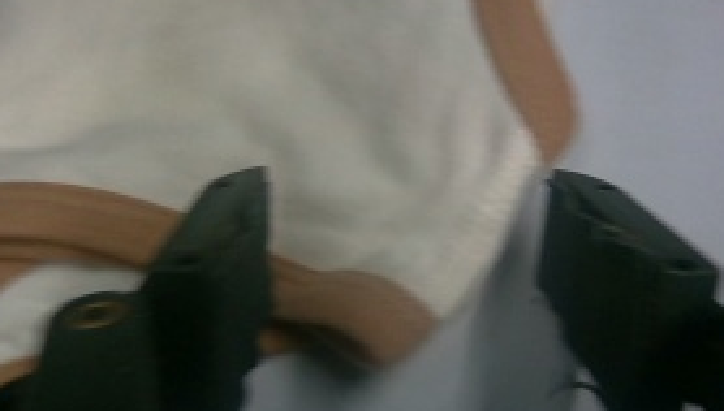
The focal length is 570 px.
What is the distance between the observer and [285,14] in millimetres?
131

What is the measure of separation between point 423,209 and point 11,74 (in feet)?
0.331

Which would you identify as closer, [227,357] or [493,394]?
[227,357]

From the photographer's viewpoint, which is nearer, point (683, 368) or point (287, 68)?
point (683, 368)

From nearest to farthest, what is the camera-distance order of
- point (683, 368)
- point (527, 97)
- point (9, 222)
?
1. point (683, 368)
2. point (9, 222)
3. point (527, 97)

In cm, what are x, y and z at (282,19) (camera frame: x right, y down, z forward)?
(-1.9, -4.4, 13.1)

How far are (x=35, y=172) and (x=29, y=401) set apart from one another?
7.1cm

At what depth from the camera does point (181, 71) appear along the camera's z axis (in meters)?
0.127

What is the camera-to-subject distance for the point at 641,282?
7.1 centimetres

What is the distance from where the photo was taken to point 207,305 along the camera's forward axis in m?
0.068

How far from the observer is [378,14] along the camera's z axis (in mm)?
130

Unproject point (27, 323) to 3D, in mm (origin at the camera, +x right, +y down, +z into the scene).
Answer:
(-56, 20, 93)

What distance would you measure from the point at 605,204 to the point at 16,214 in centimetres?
9.7

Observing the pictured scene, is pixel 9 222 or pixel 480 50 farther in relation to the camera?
pixel 480 50

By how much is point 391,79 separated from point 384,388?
64mm

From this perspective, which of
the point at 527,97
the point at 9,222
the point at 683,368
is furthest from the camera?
the point at 527,97

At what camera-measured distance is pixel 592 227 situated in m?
0.079

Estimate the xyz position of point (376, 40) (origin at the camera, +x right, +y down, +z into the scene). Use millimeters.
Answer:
(3, -37, 127)

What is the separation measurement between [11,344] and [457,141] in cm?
8.9

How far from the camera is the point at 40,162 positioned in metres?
0.119

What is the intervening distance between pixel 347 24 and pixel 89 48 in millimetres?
61

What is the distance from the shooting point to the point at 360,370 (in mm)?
101

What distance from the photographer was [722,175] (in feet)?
0.364
